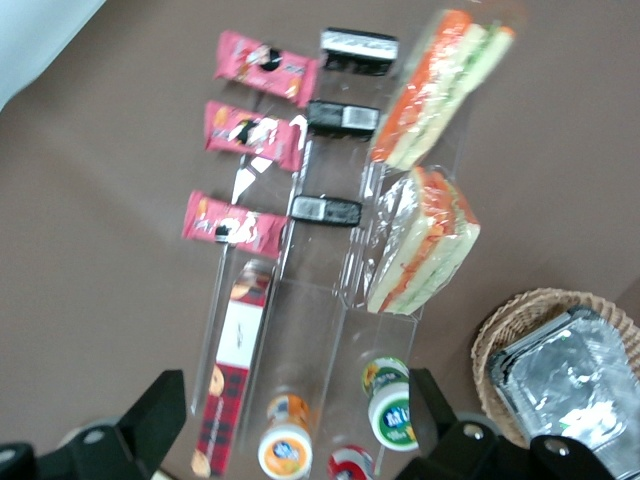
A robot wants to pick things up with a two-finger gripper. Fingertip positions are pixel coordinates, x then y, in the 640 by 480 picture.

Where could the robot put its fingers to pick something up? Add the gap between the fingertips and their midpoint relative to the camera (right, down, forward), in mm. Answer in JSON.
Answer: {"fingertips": [[334, 87], [383, 25]], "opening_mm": 83, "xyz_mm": [37, -196, 408]}

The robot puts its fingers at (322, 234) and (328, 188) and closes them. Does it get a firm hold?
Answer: Yes

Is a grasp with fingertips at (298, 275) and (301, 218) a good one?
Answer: No

